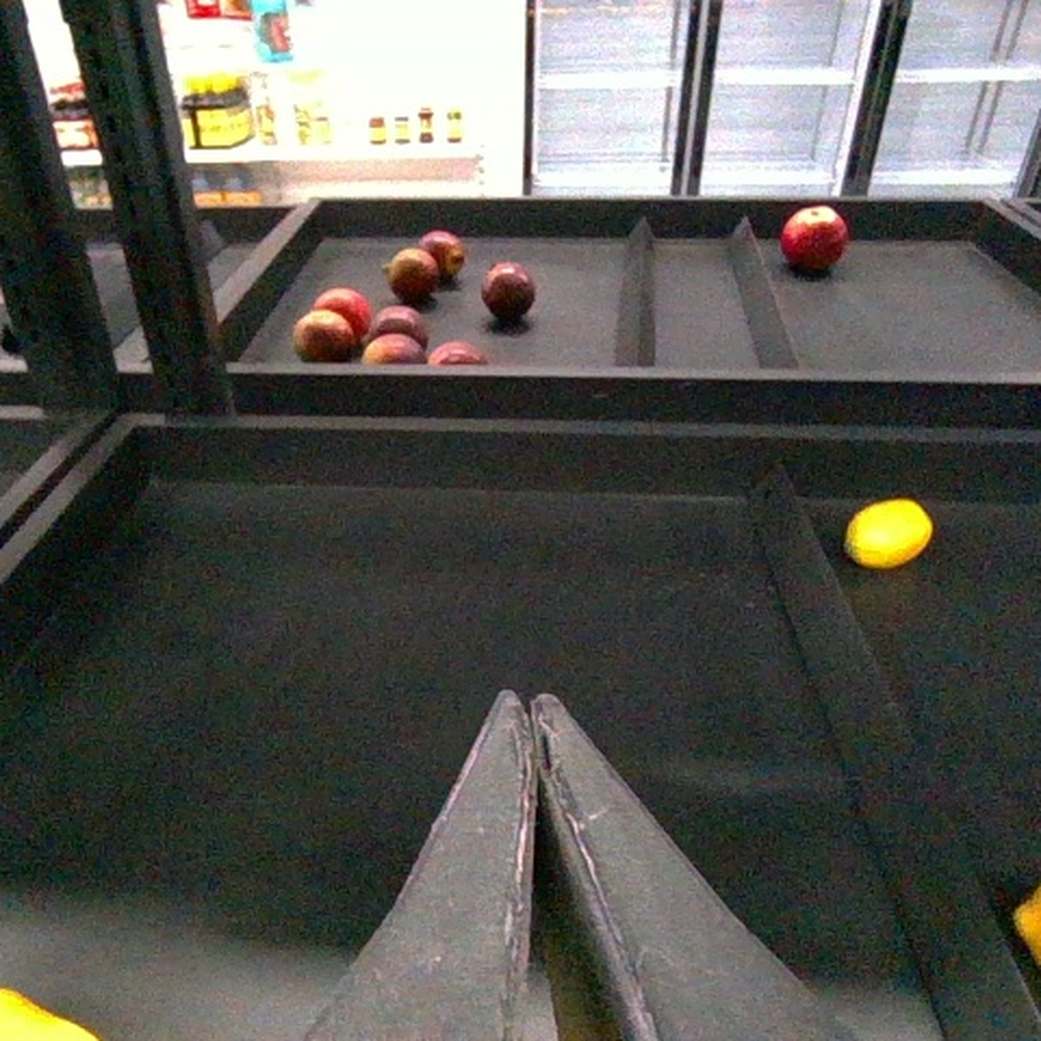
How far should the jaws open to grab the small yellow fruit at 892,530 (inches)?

~2.9 inches

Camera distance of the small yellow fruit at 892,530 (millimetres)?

~775 millimetres

